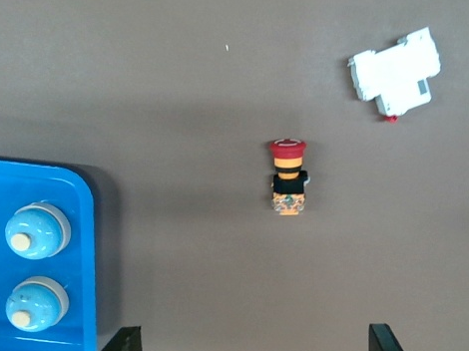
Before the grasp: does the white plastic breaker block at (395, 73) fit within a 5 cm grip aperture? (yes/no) No
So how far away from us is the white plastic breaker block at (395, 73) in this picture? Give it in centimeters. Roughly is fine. Around 37 cm
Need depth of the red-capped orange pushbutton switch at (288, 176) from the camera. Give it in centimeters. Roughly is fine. Around 40 cm
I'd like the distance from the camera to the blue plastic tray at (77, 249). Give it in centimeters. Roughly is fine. Around 45 cm
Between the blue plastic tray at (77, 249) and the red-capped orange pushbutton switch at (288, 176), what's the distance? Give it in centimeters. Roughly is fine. Around 27 cm
